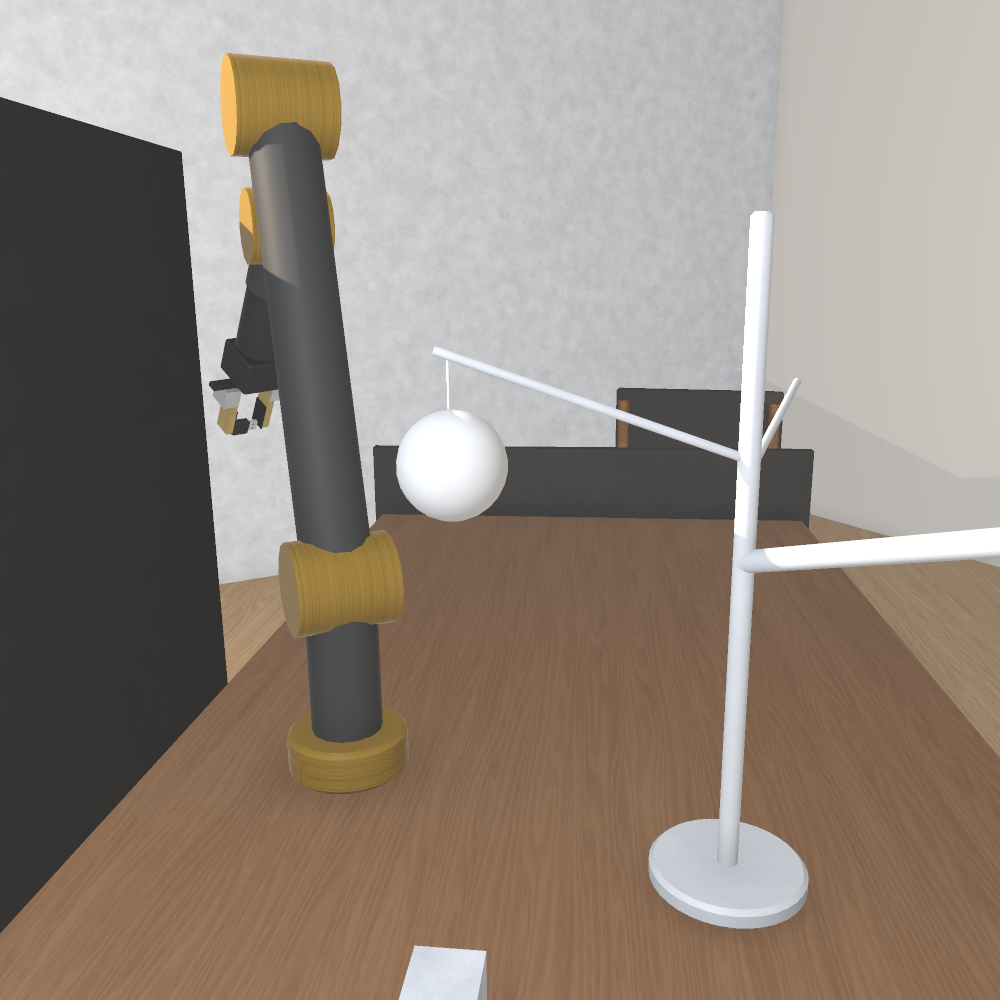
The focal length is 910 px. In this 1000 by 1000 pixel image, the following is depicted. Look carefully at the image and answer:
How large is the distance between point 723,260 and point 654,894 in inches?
163.10

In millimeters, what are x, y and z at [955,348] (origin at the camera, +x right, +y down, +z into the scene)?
(1832, -609, 3678)

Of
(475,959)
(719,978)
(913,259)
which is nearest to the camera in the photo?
(475,959)

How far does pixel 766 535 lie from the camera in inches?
55.15

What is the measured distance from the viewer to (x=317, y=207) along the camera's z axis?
707mm

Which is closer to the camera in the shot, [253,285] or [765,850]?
[765,850]

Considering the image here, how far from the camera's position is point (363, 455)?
3693 mm

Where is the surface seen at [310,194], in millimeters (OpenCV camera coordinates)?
(-146, -235, 703)

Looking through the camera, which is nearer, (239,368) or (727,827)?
(727,827)

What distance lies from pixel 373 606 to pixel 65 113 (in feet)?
9.649

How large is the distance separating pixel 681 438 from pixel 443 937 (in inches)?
13.06

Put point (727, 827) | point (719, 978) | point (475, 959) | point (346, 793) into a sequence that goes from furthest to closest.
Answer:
point (346, 793) > point (727, 827) > point (719, 978) > point (475, 959)

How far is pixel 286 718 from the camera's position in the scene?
83.2 cm

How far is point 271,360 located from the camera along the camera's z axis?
99.1 centimetres

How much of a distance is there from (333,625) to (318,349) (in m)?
0.209

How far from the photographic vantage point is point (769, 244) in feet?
1.650

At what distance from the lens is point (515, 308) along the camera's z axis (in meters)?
3.887

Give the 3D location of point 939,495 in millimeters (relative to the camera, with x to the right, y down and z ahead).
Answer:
(1837, -19, 3823)

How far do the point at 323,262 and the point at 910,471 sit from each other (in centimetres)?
374.7

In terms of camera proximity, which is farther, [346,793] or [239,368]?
[239,368]

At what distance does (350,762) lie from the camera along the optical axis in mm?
698

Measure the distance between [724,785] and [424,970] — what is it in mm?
221

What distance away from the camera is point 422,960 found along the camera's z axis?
0.481 metres
